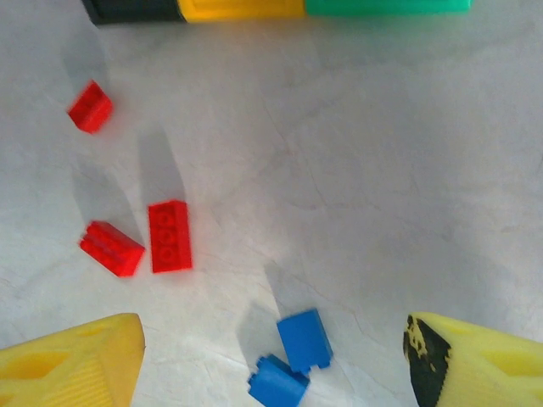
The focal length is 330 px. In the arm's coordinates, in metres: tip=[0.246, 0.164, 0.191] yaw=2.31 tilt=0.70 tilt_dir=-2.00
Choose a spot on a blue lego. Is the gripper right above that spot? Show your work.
Blue lego: at (304, 338)
Where the gripper would land: (344, 288)
Gap right in the image ≈ -0.031 m
Gap up in the image ≈ -0.037 m
Image right, in the arm's axes = (cos(yaw), sin(yaw)) = (cos(2.31), sin(2.31)) = (-0.674, 0.739)
Image up, in the arm's axes = (-sin(yaw), cos(yaw)) = (-0.739, -0.674)
Move = gap right · image right + gap up · image up = -0.031 · (-0.674, 0.739) + (-0.037) · (-0.739, -0.674) = (0.048, 0.002) m
Goal = tip + move = (0.246, 0.164) + (0.048, 0.002) = (0.294, 0.166) m
Length of the move = √(0.048² + 0.002²) = 0.048 m
Lined up (within 0.02 m)? 0.048 ≥ 0.02, so no
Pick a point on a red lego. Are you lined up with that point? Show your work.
Red lego: at (106, 245)
Where the gripper would land: (344, 288)
Gap right in the image ≈ -0.223 m
Gap up in the image ≈ 0.038 m
Image right, in the arm's axes = (cos(yaw), sin(yaw)) = (cos(2.31), sin(2.31)) = (-0.674, 0.739)
Image up, in the arm's axes = (-sin(yaw), cos(yaw)) = (-0.739, -0.674)
Move = gap right · image right + gap up · image up = -0.223 · (-0.674, 0.739) + 0.038 · (-0.739, -0.674) = (0.122, -0.190) m
Goal = tip + move = (0.246, 0.164) + (0.122, -0.190) = (0.368, -0.026) m
Length of the move = √(0.122² + (-0.190)²) = 0.226 m
Lined up (within 0.02 m)? 0.226 ≥ 0.02, so no
